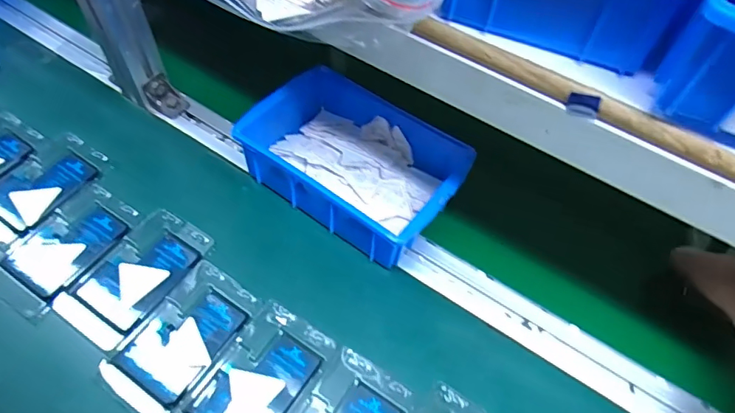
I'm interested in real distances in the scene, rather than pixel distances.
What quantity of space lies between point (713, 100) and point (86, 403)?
1.524ft

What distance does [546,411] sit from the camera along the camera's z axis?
0.400 m

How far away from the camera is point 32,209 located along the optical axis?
46.8 cm

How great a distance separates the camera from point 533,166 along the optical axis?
1.747 feet

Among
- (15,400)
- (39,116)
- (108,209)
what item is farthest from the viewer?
(39,116)

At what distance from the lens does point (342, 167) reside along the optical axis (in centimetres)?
47.7

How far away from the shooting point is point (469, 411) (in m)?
0.387

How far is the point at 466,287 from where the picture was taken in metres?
0.463

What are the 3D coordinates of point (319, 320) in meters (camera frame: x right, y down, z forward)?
(-0.042, 0.098, 0.428)

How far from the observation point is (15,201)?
472mm

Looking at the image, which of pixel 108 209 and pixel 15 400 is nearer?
pixel 15 400

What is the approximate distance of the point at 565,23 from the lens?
0.276m

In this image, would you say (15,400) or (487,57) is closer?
(487,57)

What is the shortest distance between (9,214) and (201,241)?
0.607ft

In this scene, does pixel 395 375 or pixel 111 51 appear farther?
pixel 111 51

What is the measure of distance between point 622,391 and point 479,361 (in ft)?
0.406

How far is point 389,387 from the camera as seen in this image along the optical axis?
39.5cm

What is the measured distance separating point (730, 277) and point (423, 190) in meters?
0.268

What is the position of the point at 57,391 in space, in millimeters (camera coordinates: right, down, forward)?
(-246, 147, 393)

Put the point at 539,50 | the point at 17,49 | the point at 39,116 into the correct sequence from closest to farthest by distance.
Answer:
the point at 539,50
the point at 39,116
the point at 17,49

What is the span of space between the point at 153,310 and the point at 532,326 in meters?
0.332

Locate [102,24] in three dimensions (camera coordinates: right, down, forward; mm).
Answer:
(-249, -171, 465)

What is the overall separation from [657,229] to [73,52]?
2.228ft
